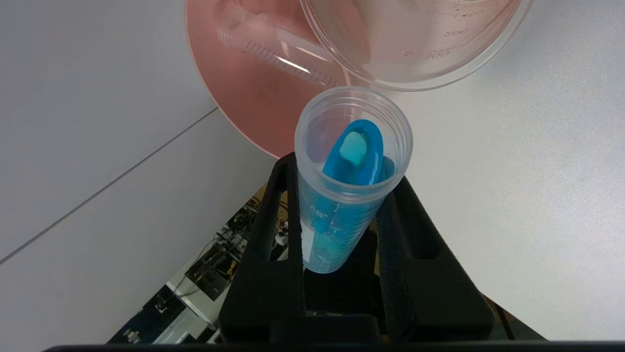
The scene depth at the spot at (226,246) is 2879 millimetres.
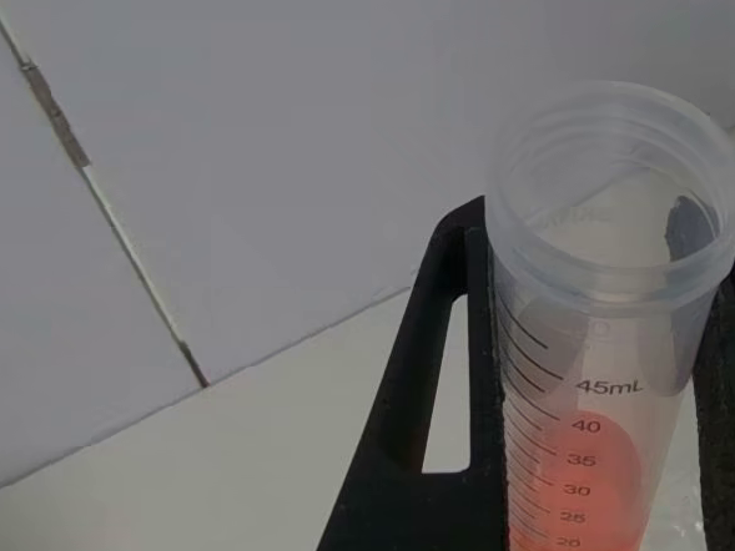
The scene depth at the tube at (594,368) is 103 millimetres.
